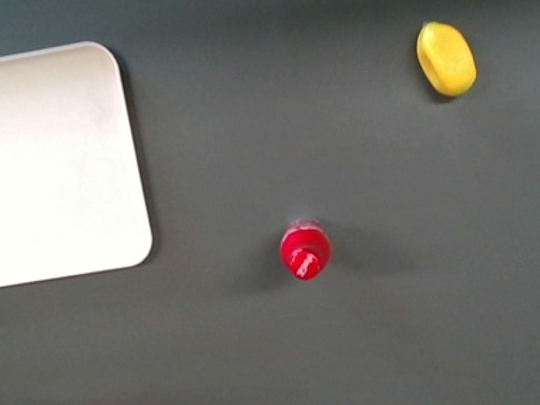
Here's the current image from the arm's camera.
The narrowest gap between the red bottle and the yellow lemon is 19.8cm.
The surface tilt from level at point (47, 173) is 0°.
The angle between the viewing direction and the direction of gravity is 4°.
